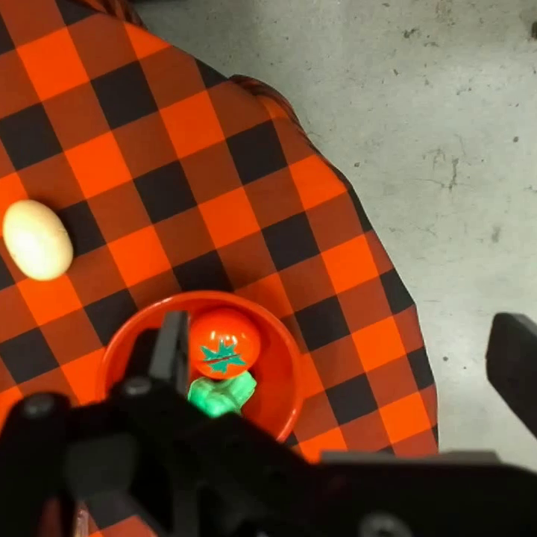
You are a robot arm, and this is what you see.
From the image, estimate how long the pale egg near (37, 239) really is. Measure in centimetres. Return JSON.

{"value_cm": 6.3}

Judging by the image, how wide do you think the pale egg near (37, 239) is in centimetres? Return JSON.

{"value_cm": 4.4}

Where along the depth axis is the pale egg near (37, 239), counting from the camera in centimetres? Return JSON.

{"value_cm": 40.1}

